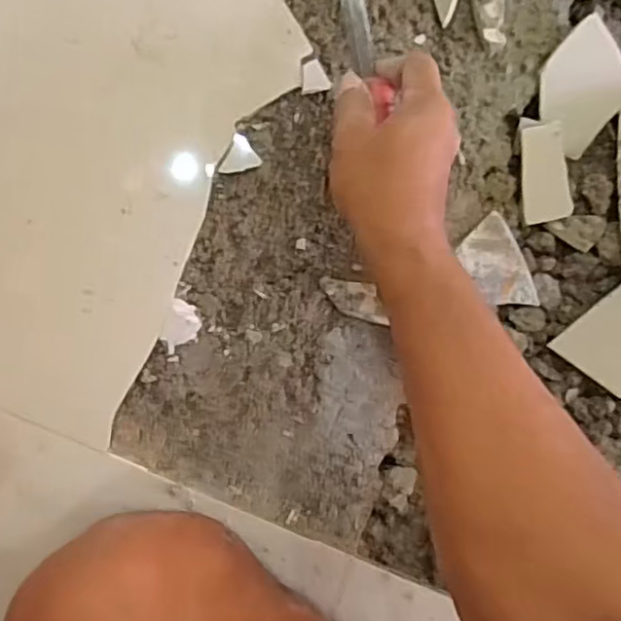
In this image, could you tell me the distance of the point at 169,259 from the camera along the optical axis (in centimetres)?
48.5

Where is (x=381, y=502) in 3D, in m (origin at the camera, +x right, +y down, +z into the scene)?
(0.055, 0.152, 0.524)

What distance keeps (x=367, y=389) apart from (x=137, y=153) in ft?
0.81

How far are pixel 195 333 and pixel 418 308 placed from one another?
0.621 feet

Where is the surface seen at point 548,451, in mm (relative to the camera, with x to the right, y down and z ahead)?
(114, 68, 327)

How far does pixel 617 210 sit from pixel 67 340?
439 millimetres

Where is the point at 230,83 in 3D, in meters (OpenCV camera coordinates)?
(-0.060, -0.168, 0.500)

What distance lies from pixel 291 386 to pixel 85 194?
207 mm

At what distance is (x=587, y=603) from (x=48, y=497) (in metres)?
0.34

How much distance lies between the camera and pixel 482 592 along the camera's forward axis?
0.33 m

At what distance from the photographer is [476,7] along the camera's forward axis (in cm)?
53.6

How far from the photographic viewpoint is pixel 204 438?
1.621 feet

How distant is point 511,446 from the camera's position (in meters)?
0.33

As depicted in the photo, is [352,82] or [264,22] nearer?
[352,82]

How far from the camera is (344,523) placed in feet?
1.67

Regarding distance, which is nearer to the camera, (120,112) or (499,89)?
(120,112)

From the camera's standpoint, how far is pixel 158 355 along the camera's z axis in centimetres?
48.6

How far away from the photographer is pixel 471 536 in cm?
33.7

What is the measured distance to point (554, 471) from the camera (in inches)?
12.70

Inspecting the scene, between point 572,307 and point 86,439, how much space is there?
0.40 metres

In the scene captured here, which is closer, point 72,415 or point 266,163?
point 72,415
